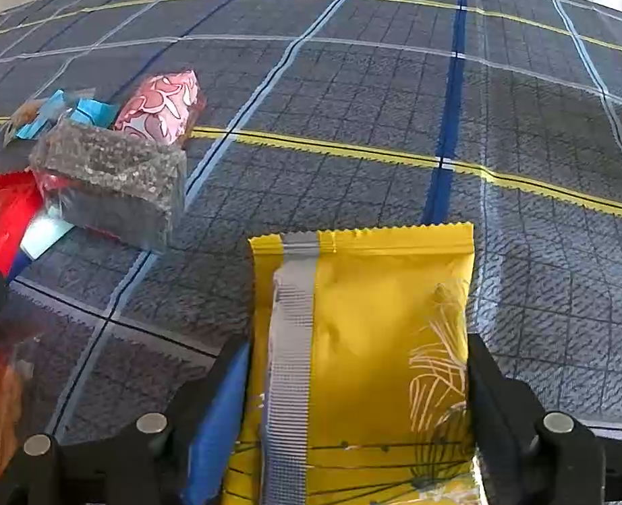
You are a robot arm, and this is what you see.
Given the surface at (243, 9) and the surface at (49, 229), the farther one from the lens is the surface at (243, 9).
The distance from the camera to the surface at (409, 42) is 0.248 m.
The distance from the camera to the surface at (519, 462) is 0.064 m.
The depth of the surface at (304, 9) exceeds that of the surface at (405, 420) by 0.202 m.
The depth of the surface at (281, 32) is 0.270 m.
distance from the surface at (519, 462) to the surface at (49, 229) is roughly 0.187 m
